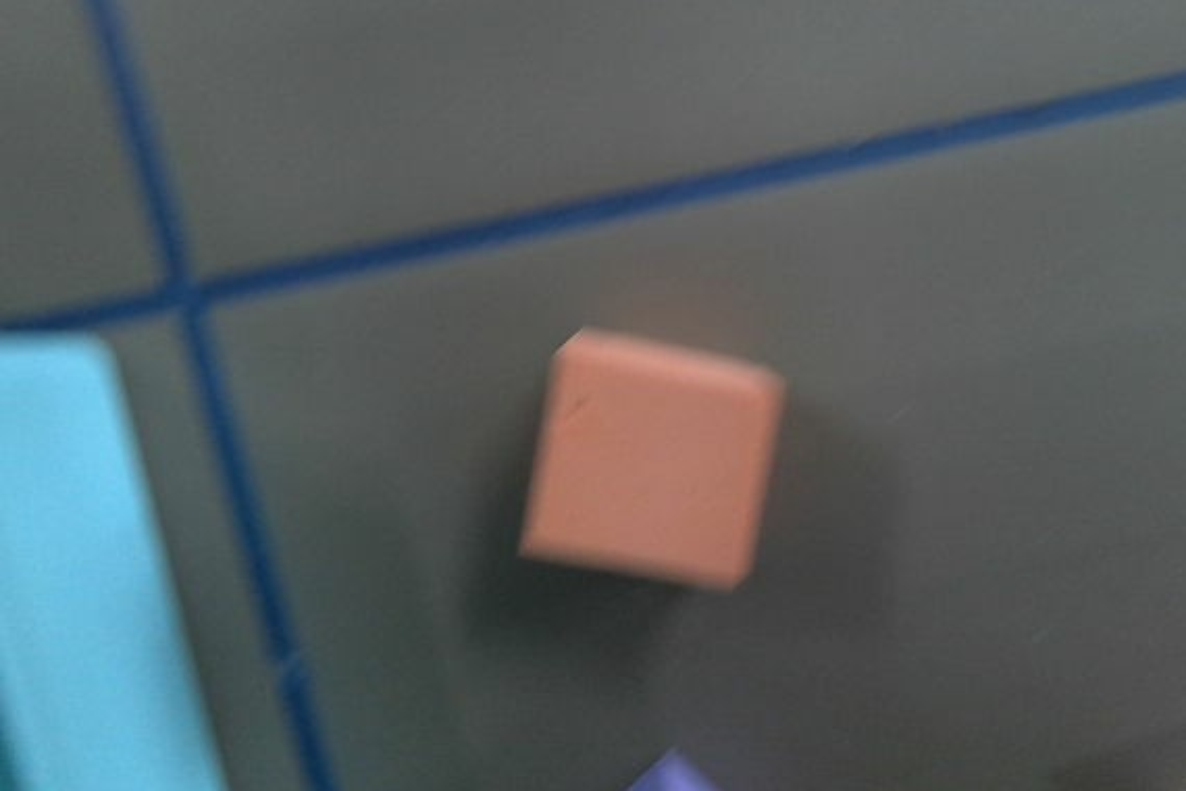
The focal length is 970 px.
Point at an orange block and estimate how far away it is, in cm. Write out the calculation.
Location: (658, 434)
Edges: (541, 440), (766, 479)
Size in the image = sqrt((766 - 541)^2 + (479 - 440)^2) = 228 px
True size ≈ 6.6 cm
Distance from the camera = focal length * true size / size in the image = 970 * 6.6 / 228 = 28.1 cm
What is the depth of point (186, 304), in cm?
32.5
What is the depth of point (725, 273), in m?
0.331
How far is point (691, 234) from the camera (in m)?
0.330
